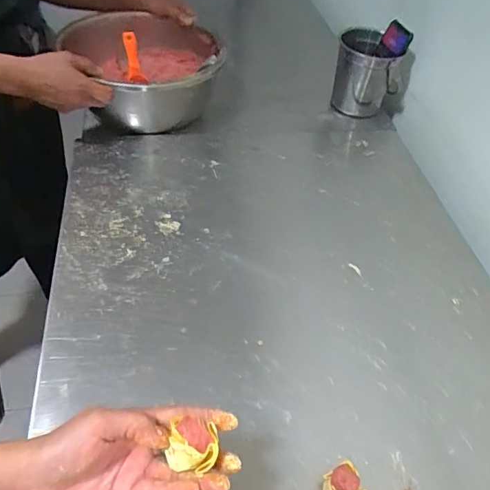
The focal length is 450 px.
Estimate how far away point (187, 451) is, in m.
0.32
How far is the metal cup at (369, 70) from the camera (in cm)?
88.6
